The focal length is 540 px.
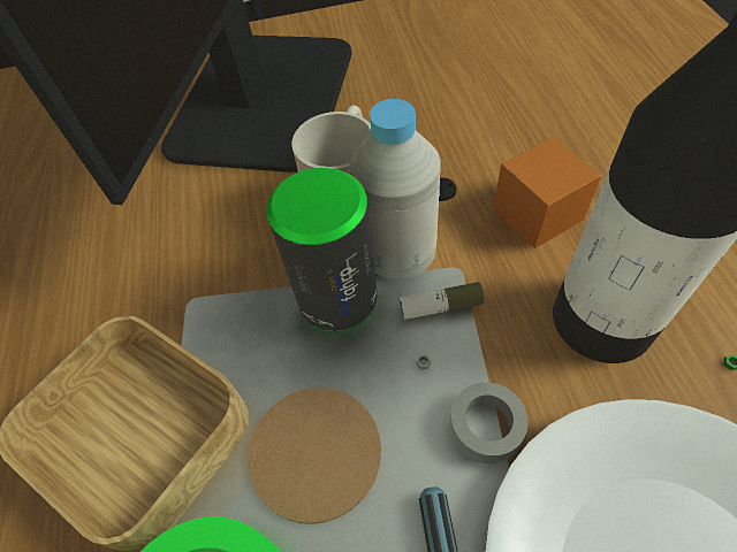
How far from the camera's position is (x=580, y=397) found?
15.18 inches

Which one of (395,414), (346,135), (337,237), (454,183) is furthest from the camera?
(454,183)

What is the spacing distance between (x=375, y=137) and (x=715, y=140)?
19.3 centimetres

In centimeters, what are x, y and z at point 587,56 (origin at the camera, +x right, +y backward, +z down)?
(24.8, -60.5, -24.8)

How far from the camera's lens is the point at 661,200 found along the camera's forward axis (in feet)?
0.872

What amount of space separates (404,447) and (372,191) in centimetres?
18.0

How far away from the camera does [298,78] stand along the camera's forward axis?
1.983ft

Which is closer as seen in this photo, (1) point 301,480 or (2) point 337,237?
(2) point 337,237

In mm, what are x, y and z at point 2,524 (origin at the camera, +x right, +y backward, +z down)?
(-249, -365, 170)

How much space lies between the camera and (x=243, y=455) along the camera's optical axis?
0.379 meters

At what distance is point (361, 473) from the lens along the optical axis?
0.363 m

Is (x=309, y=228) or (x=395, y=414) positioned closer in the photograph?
(x=309, y=228)

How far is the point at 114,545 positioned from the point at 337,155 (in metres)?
0.348

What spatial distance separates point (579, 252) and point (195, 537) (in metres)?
0.304

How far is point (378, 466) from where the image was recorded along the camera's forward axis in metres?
0.364

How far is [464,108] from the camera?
57.1 cm

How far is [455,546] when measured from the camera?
328 mm

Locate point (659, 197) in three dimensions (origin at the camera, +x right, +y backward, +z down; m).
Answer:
(0.144, -0.265, -0.039)

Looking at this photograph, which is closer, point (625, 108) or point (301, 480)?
point (301, 480)

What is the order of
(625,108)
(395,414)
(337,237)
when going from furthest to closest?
(625,108) > (395,414) > (337,237)

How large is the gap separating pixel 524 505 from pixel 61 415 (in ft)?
1.106

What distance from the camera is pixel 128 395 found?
1.340ft

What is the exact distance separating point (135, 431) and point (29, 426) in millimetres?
74
